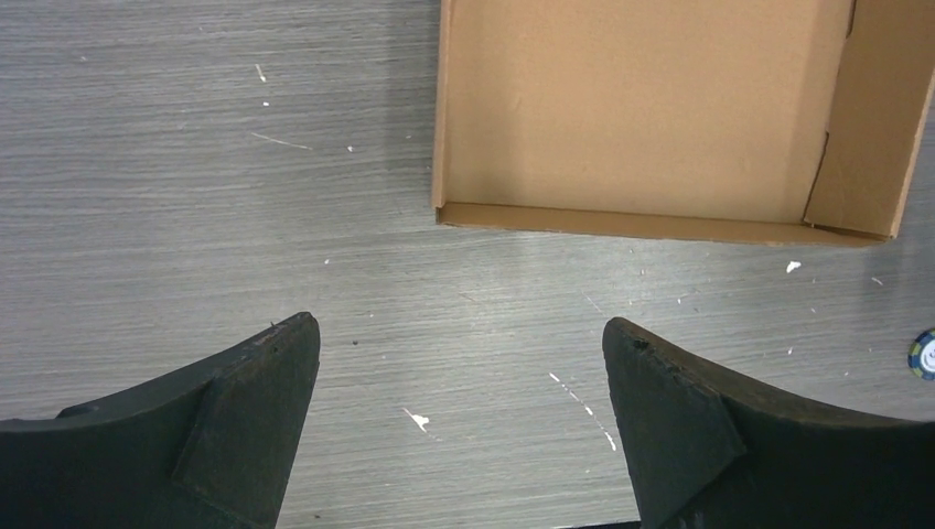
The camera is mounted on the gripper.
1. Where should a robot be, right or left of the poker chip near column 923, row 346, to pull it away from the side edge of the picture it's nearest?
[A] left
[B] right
[A] left
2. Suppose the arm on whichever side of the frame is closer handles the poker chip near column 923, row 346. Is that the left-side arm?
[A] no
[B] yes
[A] no
